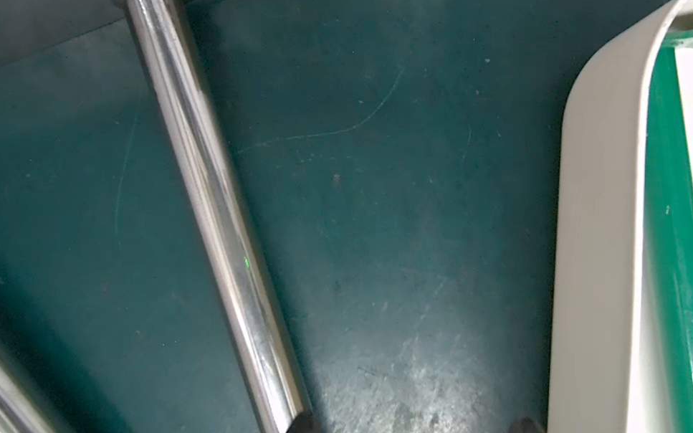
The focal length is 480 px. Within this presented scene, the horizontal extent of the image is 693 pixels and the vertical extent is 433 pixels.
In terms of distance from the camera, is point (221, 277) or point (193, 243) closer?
point (221, 277)

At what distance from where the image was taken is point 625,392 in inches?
5.85

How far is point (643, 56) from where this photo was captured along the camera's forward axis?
5.57 inches

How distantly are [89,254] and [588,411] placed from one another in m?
0.21

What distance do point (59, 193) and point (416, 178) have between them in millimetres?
149

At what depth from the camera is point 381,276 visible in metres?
0.22

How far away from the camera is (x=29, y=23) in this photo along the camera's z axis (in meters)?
0.19

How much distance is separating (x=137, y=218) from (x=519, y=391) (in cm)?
18.5

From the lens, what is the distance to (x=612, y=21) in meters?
0.21

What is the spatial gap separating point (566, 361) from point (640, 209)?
80 mm

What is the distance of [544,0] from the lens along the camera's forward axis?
211mm

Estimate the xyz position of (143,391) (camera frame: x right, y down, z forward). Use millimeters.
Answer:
(-83, 68, 225)

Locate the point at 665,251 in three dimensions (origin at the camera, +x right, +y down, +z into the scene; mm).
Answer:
(133, 14, 185)

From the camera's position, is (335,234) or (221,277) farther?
(335,234)

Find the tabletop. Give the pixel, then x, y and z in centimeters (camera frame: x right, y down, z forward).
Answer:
(404, 411), at (2.8, 8.2, 22.6)

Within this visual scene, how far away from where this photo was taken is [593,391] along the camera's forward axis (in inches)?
6.73

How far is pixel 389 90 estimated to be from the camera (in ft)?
0.70

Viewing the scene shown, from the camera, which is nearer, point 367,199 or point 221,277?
point 221,277
